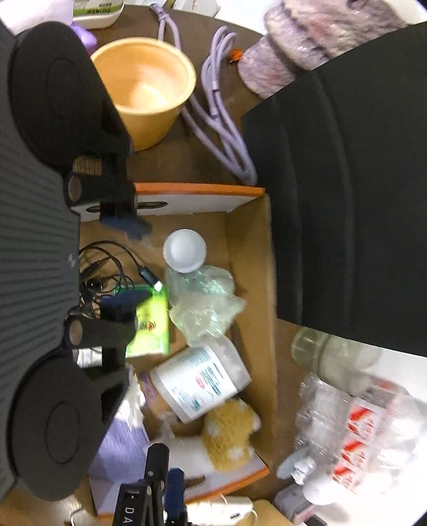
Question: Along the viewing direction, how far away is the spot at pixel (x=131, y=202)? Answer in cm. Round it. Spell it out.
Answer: ten centimetres

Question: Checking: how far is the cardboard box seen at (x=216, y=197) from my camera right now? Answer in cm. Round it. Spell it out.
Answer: twenty centimetres

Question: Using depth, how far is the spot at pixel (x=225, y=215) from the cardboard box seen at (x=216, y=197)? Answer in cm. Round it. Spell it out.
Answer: six centimetres

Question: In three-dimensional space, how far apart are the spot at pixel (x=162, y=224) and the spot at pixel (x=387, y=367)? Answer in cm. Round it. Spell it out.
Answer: thirty-three centimetres

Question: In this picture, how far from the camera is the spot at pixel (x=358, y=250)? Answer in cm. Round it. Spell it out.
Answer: seventeen centimetres

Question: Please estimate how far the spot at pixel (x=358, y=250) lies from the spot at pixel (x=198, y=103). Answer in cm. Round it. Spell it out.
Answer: twenty-three centimetres

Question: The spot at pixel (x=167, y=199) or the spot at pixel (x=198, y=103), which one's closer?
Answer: the spot at pixel (x=167, y=199)

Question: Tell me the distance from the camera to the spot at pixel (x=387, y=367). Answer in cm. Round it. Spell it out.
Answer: twenty-four centimetres

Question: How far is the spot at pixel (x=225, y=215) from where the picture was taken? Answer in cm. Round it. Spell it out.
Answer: twenty-six centimetres

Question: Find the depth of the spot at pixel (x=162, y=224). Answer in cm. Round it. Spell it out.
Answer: twenty-three centimetres

